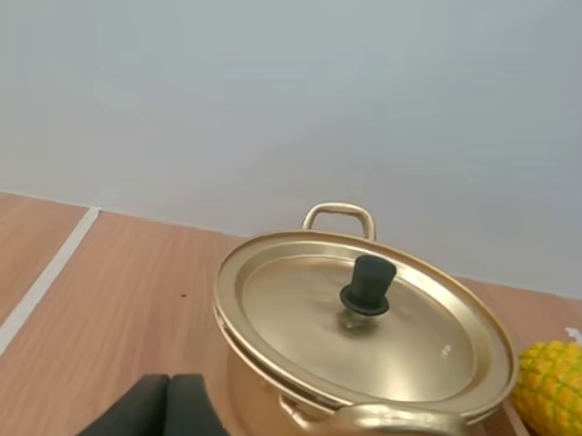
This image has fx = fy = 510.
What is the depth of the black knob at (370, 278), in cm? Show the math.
Physical size ≈ 3.2 cm
Edges: (360, 312), (378, 257)
Apparent size = √((378 - 360)² + (312 - 257)²) = 58 px
Depth = focal length × physical size / apparent size = 510 × 3.2 / 58 = 28.1 cm
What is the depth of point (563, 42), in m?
0.382
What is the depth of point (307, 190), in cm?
46.6
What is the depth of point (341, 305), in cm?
28.5
